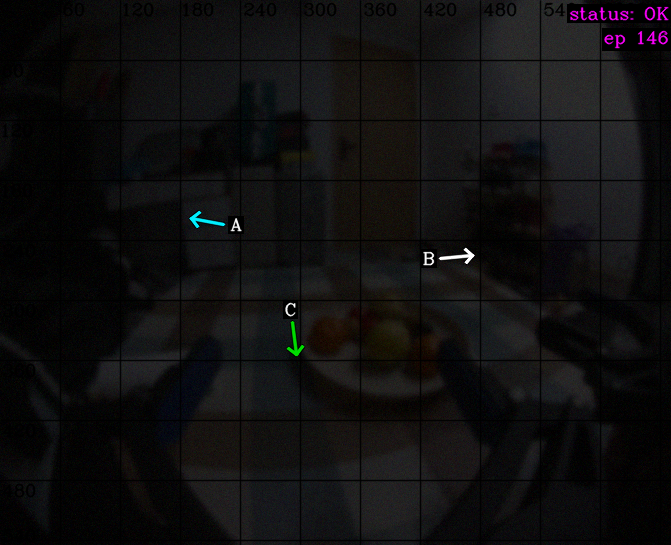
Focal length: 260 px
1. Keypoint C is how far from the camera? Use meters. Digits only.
0.32
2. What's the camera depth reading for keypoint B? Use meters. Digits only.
1.90
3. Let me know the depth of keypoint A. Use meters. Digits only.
1.66
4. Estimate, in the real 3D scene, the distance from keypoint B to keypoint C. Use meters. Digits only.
2.00
